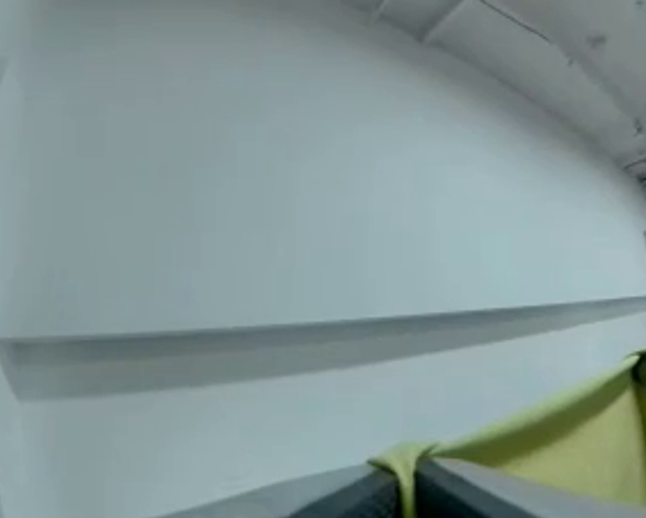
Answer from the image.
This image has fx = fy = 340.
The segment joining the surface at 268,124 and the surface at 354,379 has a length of 0.96 meters.
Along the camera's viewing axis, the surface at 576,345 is 1.80 meters out.
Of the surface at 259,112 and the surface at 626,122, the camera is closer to the surface at 259,112.
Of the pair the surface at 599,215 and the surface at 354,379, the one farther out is the surface at 599,215.
